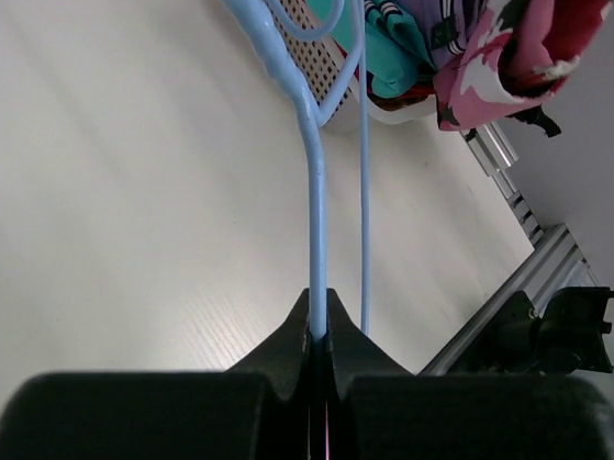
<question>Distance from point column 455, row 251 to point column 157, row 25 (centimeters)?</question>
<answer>44.3 centimeters</answer>
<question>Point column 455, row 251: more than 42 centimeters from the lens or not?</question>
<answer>yes</answer>
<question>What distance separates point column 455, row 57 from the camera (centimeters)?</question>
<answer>38.7 centimeters</answer>
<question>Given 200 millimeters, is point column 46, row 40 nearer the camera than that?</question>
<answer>no</answer>
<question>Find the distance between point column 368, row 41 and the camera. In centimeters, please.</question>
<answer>40.2 centimeters</answer>
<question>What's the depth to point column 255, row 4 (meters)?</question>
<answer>0.085 meters</answer>
